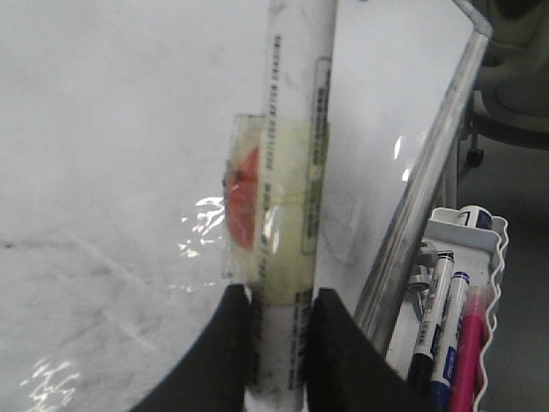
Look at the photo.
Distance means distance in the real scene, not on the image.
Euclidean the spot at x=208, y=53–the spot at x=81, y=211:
118 mm
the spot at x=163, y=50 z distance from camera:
237 mm
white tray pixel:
x=490, y=265
